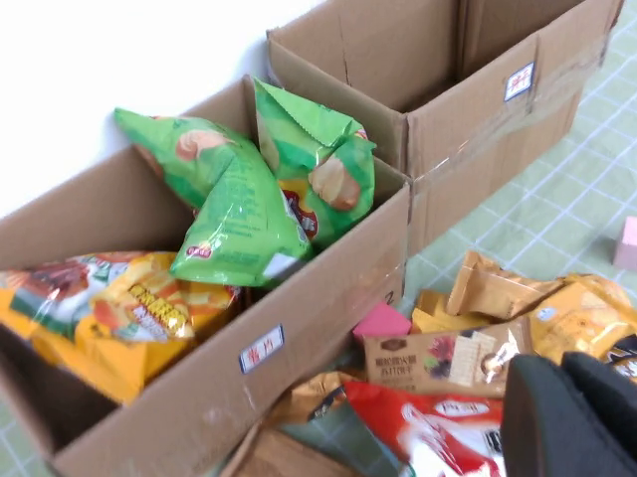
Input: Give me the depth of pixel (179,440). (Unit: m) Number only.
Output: 0.401
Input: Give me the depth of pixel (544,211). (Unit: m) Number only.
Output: 0.660
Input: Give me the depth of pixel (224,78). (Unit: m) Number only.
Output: 0.530
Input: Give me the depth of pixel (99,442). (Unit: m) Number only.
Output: 0.341
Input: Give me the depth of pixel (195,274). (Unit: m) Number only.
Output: 0.413
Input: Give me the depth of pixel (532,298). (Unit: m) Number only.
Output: 0.529
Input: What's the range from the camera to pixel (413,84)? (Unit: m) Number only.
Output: 0.691
